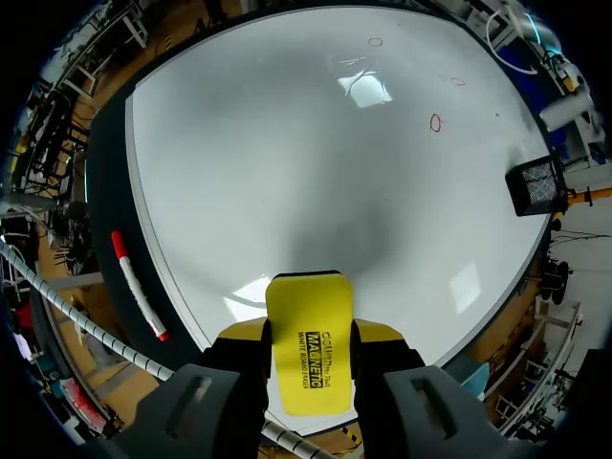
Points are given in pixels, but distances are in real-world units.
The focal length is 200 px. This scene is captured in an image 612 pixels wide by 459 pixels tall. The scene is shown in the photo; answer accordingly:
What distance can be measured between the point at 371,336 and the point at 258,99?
228 millimetres

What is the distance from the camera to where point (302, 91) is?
0.18 meters

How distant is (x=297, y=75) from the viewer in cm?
17.9

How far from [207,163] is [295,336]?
172 millimetres

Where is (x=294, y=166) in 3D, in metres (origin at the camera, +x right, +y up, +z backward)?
(-0.015, 0.061, -0.175)

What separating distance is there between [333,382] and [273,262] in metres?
0.11

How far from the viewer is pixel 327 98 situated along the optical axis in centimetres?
17.9

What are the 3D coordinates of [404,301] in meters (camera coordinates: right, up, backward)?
(0.092, -0.067, -0.176)

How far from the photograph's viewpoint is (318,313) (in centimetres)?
9.2

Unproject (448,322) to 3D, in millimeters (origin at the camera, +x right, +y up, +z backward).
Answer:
(159, -103, -178)

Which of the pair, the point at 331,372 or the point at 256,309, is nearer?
the point at 331,372

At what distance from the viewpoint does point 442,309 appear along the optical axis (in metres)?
0.18

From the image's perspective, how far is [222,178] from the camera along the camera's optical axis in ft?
0.56

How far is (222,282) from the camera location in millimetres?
168

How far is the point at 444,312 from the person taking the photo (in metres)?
0.18

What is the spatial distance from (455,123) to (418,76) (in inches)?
3.41

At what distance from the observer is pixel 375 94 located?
0.599ft

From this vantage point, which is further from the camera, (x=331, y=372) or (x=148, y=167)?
(x=148, y=167)

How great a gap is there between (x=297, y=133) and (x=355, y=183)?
0.239ft

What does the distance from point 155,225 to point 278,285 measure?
0.17 metres
